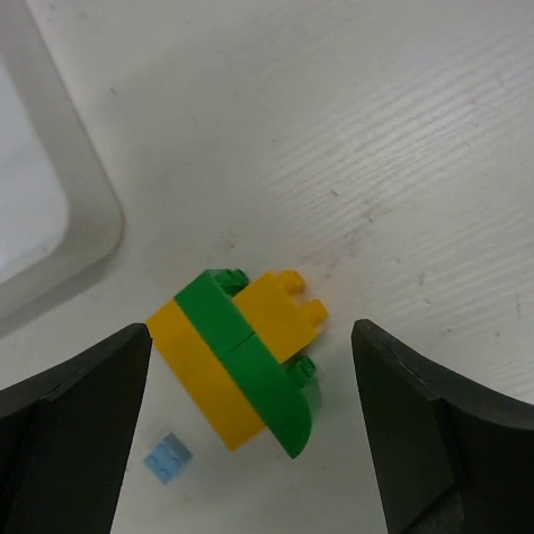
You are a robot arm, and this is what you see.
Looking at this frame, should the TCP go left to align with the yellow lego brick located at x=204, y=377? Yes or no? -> yes
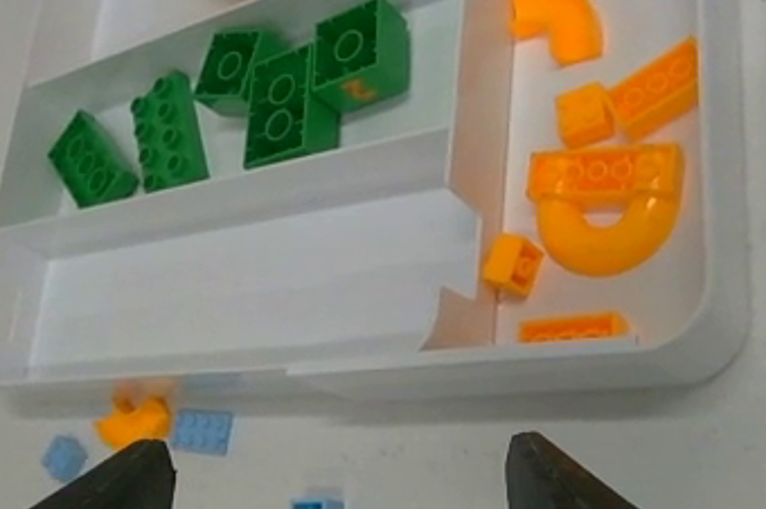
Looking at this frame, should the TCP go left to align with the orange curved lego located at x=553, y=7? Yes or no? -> no
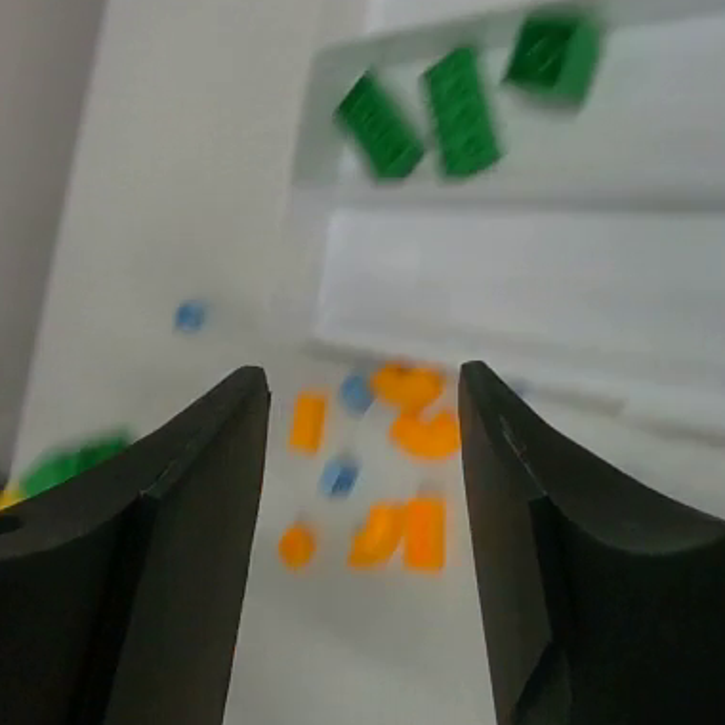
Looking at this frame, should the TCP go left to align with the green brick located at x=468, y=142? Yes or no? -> no
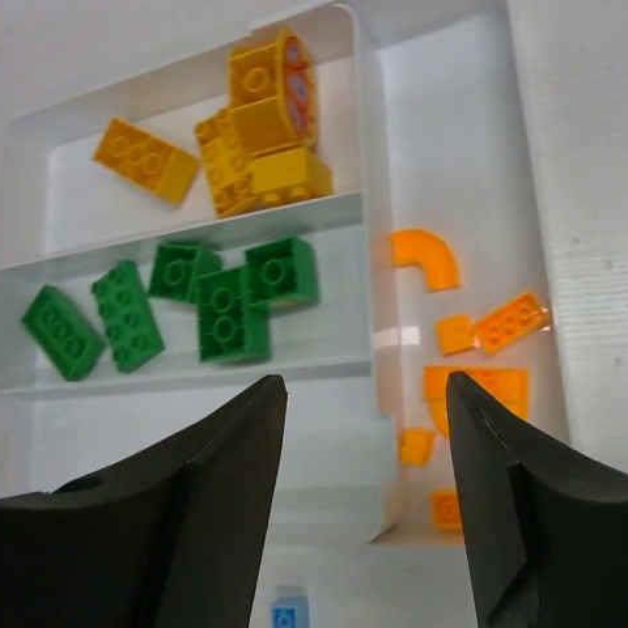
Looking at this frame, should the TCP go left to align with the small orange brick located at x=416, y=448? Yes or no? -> no
